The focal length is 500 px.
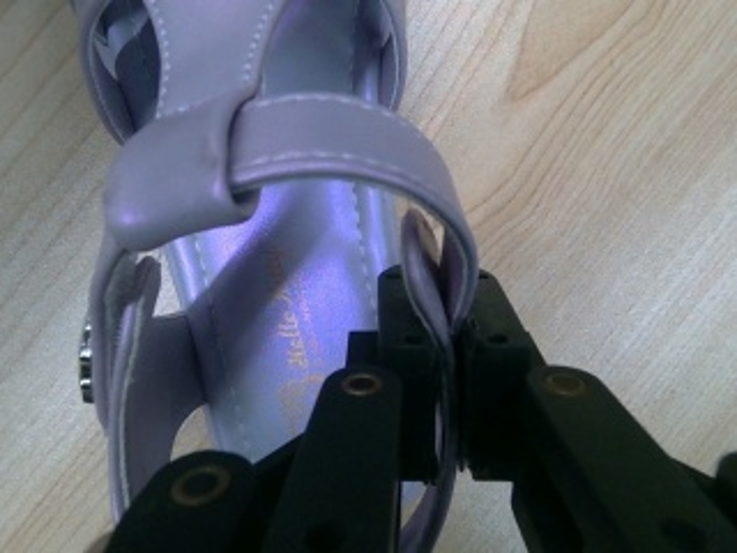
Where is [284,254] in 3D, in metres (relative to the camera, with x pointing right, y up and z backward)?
(-0.019, 0.005, -0.113)

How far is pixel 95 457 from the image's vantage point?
130mm

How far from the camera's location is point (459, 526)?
13.7cm

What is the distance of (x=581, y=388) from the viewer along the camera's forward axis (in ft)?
0.233

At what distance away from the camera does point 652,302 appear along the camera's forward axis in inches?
5.44

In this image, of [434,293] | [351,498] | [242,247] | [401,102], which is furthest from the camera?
[401,102]

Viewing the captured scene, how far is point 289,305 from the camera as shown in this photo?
0.115 meters

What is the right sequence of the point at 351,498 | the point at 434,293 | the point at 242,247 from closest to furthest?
1. the point at 351,498
2. the point at 434,293
3. the point at 242,247

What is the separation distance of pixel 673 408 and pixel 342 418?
0.119 meters

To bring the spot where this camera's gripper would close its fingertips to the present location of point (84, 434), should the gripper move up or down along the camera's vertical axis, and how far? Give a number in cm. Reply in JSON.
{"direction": "down", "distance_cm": 3.3}

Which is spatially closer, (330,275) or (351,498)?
(351,498)

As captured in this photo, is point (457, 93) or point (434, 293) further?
point (457, 93)

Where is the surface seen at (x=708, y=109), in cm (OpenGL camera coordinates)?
(9.6, 4.7, -13.7)

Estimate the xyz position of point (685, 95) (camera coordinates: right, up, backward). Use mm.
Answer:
(89, 51, -137)

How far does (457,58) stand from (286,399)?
98 millimetres

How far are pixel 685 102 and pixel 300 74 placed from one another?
107mm

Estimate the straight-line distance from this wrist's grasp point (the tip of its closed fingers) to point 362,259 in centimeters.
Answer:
1.8

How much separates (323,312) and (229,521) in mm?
66

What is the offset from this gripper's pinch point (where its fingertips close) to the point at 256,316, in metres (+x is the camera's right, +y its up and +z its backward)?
(-0.037, -0.002, -0.001)

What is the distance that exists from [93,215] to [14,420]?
0.056m

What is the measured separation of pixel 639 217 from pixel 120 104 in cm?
13.6

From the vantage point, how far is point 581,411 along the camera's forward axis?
6.6cm

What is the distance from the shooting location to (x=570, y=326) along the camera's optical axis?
13.7cm

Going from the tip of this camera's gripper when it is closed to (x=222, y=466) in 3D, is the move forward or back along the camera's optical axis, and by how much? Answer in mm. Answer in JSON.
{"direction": "back", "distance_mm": 53}

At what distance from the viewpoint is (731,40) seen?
0.451ft

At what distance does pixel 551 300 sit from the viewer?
137mm
